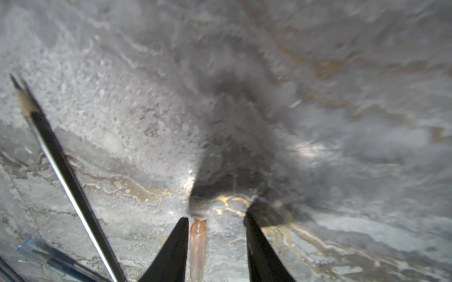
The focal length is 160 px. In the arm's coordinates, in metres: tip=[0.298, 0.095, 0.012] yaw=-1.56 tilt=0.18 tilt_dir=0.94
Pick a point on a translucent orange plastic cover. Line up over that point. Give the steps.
Translucent orange plastic cover: at (197, 244)
Where the gripper would land: (221, 221)
Offset right in the image ≈ -0.016 m
Offset up in the image ≈ -0.023 m
Image right, in the arm's axes = (cos(yaw), sin(yaw)) = (cos(-1.56), sin(-1.56)) = (0.011, -1.000)
Image up, in the arm's axes = (-sin(yaw), cos(yaw)) = (1.000, 0.011)
Move = offset right * image right + offset up * image up = -0.016 * (0.011, -1.000) + (-0.023) * (1.000, 0.011) = (-0.023, 0.016) m
Goal = tip + move = (0.298, 0.095) + (-0.023, 0.016) = (0.275, 0.111) m
Length of the move = sqrt((-0.023)^2 + 0.016^2) = 0.028 m
Lined up to begin with (within 0.02 m)? 0.028 >= 0.02, so no
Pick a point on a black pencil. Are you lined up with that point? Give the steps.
Black pencil: at (68, 178)
Where the gripper would land: (221, 221)
Offset right in the image ≈ -0.101 m
Offset up in the image ≈ 0.020 m
Image right, in the arm's axes = (cos(yaw), sin(yaw)) = (cos(-1.56), sin(-1.56)) = (0.011, -1.000)
Image up, in the arm's axes = (-sin(yaw), cos(yaw)) = (1.000, 0.011)
Move = offset right * image right + offset up * image up = -0.101 * (0.011, -1.000) + 0.020 * (1.000, 0.011) = (0.019, 0.101) m
Goal = tip + move = (0.298, 0.095) + (0.019, 0.101) = (0.317, 0.196) m
Length of the move = sqrt(0.019^2 + 0.101^2) = 0.103 m
Lined up (within 0.02 m)? 0.103 >= 0.02, so no
